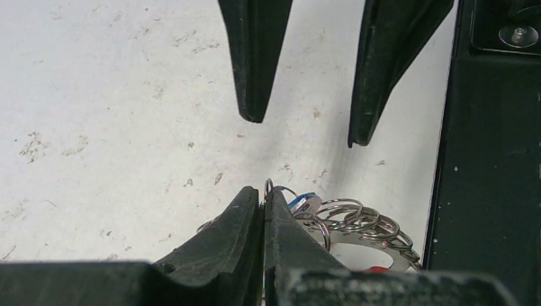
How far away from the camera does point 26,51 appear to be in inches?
17.91

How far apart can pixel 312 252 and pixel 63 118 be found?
1.203ft

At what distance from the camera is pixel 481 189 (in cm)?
26.1

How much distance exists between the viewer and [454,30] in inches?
13.77

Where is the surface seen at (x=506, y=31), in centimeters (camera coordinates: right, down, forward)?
(20.3, -10.5, 32.9)

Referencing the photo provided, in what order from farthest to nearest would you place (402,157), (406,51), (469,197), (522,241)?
(402,157) → (469,197) → (522,241) → (406,51)

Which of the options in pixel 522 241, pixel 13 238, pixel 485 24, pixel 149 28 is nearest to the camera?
pixel 522 241

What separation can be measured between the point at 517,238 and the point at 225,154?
213 mm

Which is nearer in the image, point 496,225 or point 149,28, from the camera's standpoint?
point 496,225

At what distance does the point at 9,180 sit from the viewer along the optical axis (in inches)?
13.64

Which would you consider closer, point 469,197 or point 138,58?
point 469,197

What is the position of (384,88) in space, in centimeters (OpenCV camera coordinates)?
(4.3, -2.4, 14.4)

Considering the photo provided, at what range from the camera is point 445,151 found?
283 mm

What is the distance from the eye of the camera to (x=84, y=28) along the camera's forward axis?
0.46 metres

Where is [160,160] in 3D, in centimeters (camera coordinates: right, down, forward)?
(-9.2, 0.6, 32.7)

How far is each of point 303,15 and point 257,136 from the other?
0.15 m

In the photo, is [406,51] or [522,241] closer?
[406,51]

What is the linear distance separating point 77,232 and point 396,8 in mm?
282

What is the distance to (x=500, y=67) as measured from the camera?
12.37 inches

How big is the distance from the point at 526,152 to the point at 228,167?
0.716ft

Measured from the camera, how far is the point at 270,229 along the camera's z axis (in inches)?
3.98

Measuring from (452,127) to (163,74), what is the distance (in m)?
0.27

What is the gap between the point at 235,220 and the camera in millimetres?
106
